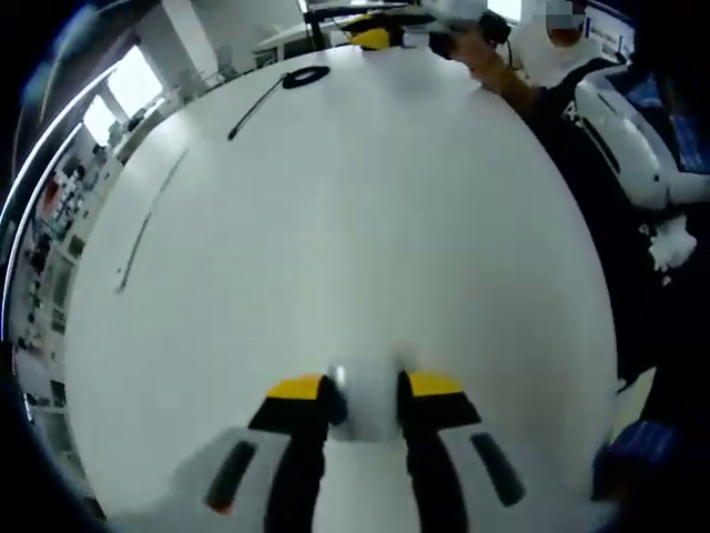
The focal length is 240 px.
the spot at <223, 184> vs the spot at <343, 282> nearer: The spot at <343, 282>
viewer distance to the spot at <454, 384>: 3.5 inches
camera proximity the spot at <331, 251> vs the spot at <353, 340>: The spot at <353, 340>
